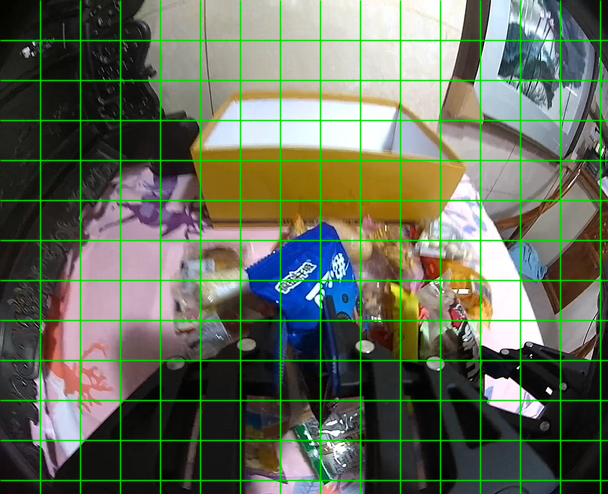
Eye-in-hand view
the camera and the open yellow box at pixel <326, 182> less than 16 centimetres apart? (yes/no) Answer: No
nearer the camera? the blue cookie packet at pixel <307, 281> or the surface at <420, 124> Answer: The blue cookie packet at pixel <307, 281>
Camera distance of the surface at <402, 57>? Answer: About 29.9 centimetres
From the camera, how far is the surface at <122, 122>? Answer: About 27.2 centimetres
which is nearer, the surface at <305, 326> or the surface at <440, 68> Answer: The surface at <305, 326>
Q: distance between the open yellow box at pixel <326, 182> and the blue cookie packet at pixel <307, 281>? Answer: About 15.4 centimetres
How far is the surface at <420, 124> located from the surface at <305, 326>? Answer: About 36.7 centimetres
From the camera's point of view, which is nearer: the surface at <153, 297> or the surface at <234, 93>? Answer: The surface at <153, 297>
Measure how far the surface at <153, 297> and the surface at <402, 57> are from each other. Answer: About 54.8 centimetres
